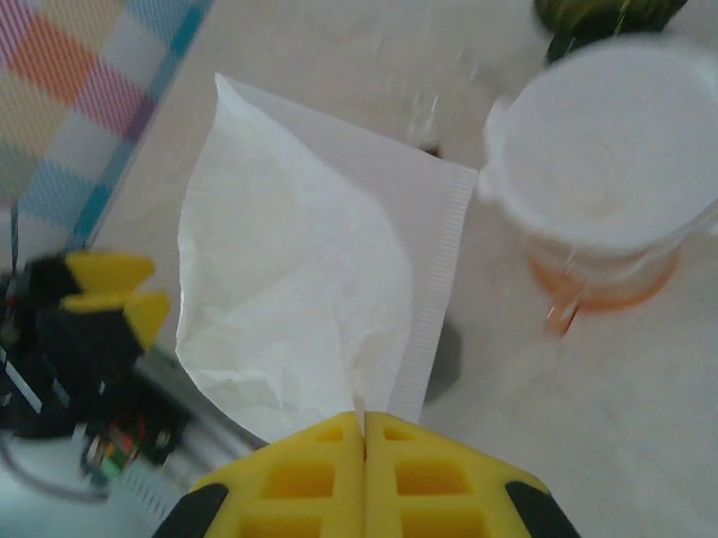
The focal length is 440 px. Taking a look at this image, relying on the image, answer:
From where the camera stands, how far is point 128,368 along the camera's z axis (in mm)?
292

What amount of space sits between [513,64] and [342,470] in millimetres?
457

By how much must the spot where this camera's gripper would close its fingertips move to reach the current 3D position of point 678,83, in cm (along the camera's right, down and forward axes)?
(14.0, -11.7, 9.8)

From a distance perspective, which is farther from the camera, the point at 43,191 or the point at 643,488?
the point at 43,191

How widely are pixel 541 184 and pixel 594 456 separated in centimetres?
22.3

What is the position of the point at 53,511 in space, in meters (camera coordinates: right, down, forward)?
(-0.376, 0.302, 0.547)

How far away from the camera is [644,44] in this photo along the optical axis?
0.201 meters

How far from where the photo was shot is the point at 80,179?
70.2 cm

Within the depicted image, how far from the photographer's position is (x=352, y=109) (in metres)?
0.504

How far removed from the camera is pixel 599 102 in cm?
20.2

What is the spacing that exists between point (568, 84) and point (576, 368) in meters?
0.216

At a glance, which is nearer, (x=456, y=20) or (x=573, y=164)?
(x=573, y=164)

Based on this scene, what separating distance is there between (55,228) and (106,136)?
16.8 cm

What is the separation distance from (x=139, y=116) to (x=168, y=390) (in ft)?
1.611

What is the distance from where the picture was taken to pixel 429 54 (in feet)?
1.564

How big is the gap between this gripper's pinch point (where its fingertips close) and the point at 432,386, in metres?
0.300

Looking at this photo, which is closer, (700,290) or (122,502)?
(700,290)

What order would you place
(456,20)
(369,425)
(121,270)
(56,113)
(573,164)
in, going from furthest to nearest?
(56,113) → (456,20) → (121,270) → (573,164) → (369,425)

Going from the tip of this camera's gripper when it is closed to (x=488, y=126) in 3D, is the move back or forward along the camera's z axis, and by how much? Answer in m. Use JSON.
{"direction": "forward", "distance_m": 0.130}

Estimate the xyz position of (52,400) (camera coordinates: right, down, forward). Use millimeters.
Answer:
(-196, 85, 284)

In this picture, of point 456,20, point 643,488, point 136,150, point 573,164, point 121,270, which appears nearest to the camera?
point 573,164

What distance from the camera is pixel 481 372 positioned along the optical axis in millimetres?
364

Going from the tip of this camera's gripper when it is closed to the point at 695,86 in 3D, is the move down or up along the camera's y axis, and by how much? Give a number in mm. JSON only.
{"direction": "up", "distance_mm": 114}

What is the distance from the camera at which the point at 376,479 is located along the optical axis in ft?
0.212

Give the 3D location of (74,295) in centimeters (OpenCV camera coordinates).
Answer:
(-22.1, 2.0, 34.6)

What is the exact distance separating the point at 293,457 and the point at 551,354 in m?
0.321

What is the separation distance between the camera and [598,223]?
0.625ft
